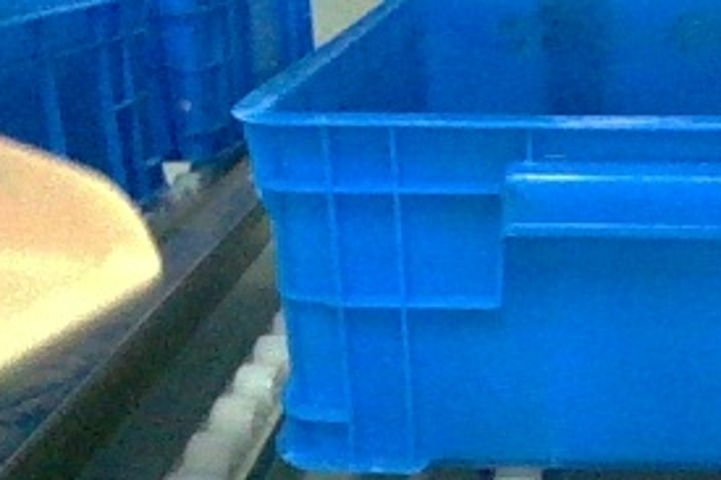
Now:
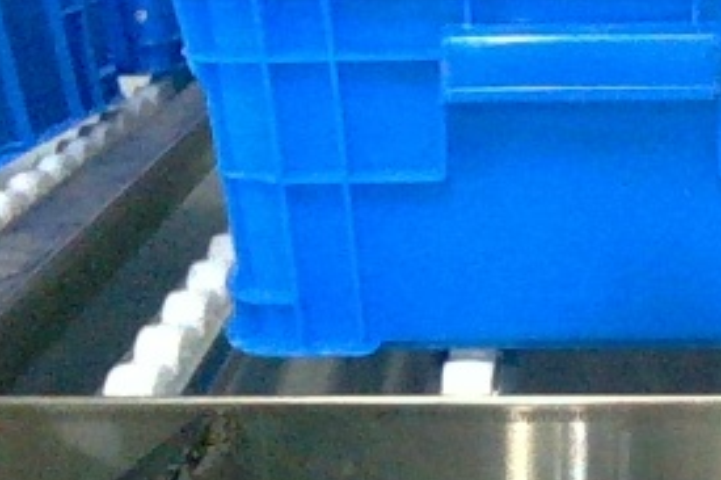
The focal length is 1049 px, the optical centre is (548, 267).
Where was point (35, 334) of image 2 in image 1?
[87, 439]
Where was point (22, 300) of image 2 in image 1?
[77, 406]
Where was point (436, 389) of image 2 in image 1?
out of view
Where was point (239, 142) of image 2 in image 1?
[302, 267]
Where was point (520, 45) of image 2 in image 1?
[580, 185]
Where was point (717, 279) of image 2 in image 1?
out of view
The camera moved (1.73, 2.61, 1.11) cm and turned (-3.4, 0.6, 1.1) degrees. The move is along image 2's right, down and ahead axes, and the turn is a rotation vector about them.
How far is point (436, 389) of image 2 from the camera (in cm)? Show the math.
In image 1: out of view, so can't triangulate
Depth ≈ 47.2 cm
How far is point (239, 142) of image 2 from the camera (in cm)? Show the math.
In image 1: (302, 267)
Lens distortion: small
With the camera's turn undone = (302, 267) rotated by (3.4, -0.6, -1.1) degrees = (289, 209)
Disparity in y = 209 − 142 = 67 px
Pixels from centre = 209 − 267 = -58 px
Depth = (focal length × move down − pixels from centre × move ahead) ÷ disparity = (1049 × 2.61 − (-58) × 1.11) ÷ 67 = (2737.89 − (-64.38)) ÷ 67 = 2802.27 ÷ 67 = 41.8 cm
